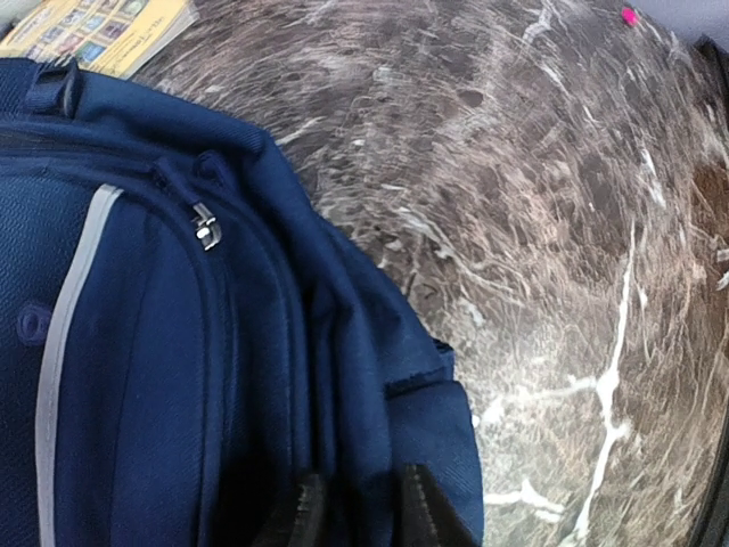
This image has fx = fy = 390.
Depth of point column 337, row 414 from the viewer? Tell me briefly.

Around 98 millimeters.

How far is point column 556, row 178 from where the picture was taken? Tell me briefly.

Estimated at 197 millimeters.

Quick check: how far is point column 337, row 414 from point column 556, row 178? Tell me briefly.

About 180 millimeters, straight-line.

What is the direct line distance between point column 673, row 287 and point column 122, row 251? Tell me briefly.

It's about 274 millimeters.

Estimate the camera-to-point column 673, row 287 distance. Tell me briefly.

181 millimeters or so.

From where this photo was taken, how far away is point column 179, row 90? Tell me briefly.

Depth: 204 millimeters.

